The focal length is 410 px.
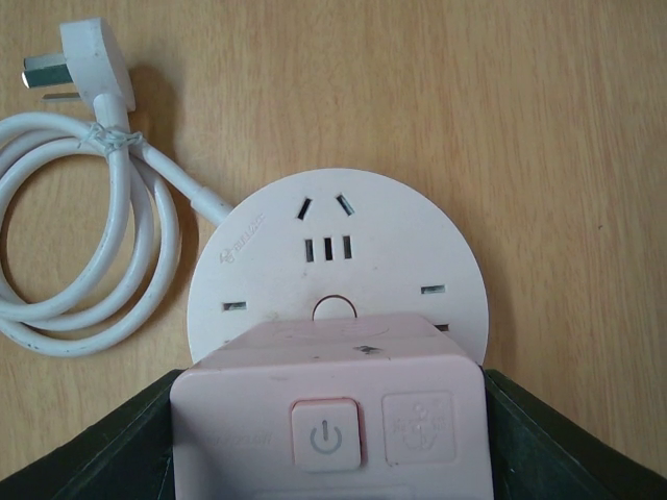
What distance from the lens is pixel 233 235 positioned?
0.139 metres

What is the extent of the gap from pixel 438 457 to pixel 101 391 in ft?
0.510

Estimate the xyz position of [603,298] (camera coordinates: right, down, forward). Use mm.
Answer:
(105, 20, 156)

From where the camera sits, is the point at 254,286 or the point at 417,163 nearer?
the point at 254,286

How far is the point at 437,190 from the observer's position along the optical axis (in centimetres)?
16.7

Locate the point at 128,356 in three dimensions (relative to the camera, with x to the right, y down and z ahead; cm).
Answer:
(-8.5, 4.6, 17.2)

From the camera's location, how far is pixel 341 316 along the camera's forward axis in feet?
0.442

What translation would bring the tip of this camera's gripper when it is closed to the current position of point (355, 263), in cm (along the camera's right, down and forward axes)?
(0.8, -2.9, 4.1)

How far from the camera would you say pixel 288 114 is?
0.177 meters

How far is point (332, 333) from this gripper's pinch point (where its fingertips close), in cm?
1.4

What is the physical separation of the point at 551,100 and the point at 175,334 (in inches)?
7.21

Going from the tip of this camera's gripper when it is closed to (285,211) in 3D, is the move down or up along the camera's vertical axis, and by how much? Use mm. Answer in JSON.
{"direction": "up", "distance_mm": 46}

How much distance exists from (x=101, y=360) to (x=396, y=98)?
0.168 meters

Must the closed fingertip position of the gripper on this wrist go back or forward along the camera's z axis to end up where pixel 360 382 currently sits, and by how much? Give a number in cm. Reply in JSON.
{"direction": "back", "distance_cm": 2.3}

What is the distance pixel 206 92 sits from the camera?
0.182 metres

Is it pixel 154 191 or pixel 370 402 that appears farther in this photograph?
pixel 154 191

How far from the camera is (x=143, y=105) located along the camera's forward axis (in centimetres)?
18.5

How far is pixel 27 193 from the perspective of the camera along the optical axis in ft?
0.610

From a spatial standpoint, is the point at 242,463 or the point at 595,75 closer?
the point at 242,463

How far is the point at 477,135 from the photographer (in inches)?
6.60

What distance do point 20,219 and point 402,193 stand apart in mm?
172

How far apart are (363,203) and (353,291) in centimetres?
2.9

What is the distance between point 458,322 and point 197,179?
12.2cm

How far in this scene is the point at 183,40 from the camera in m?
0.186

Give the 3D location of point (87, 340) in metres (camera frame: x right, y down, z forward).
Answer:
(-0.100, 0.038, 0.167)

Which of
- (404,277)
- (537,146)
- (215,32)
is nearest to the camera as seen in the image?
(404,277)

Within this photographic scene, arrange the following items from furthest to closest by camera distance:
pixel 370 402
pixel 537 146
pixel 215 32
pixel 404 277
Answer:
1. pixel 215 32
2. pixel 537 146
3. pixel 404 277
4. pixel 370 402
